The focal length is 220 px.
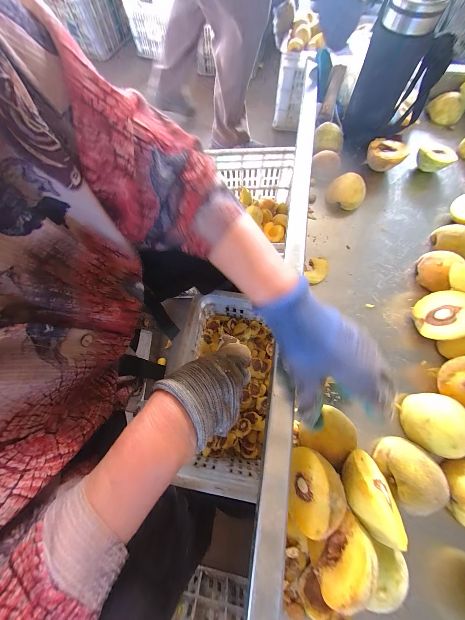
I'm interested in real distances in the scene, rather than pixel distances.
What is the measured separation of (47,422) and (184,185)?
0.254 metres

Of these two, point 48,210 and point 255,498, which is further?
point 255,498

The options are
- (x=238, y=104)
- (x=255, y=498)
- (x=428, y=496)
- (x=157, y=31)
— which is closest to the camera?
(x=428, y=496)

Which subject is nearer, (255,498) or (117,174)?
(117,174)

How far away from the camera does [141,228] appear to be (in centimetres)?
21.0

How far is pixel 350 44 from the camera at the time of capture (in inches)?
44.42

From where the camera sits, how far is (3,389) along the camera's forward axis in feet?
0.522

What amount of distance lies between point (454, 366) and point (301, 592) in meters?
0.287

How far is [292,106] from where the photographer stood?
3.271 ft

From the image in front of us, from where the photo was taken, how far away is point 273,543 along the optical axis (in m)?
0.255

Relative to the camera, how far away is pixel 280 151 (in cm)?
64.3

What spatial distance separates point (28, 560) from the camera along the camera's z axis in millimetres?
146

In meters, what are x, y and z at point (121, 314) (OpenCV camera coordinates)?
(-0.125, 0.005, 0.247)

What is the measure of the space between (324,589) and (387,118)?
0.671 meters

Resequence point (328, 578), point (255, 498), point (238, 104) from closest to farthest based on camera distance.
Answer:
point (328, 578), point (255, 498), point (238, 104)

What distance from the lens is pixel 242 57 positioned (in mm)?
761

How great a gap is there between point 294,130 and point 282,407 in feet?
4.216

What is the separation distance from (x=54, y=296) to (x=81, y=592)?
0.682ft

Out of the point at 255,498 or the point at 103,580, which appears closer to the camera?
the point at 103,580

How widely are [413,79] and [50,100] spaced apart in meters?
0.541

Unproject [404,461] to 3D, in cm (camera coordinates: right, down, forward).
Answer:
(18.2, 16.0, 23.1)

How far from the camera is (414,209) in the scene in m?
0.396

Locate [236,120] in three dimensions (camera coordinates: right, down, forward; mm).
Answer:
(18, -823, 950)
